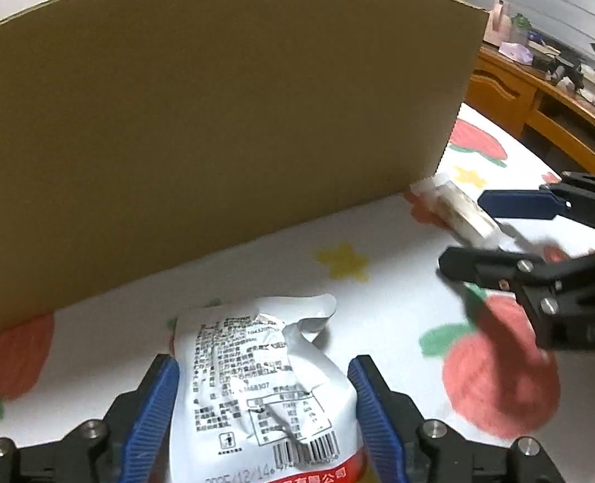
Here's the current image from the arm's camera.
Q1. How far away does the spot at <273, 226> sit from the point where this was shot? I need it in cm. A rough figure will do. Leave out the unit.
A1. 17

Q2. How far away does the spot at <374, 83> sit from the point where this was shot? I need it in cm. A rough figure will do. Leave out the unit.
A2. 13

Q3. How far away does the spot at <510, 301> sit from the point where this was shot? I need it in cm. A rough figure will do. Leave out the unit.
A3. 16

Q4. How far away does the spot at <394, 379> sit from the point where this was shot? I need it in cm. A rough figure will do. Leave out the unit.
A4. 13

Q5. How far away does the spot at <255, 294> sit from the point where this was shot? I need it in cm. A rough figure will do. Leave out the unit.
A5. 15

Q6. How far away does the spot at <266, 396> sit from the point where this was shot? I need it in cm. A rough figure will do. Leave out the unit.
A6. 10

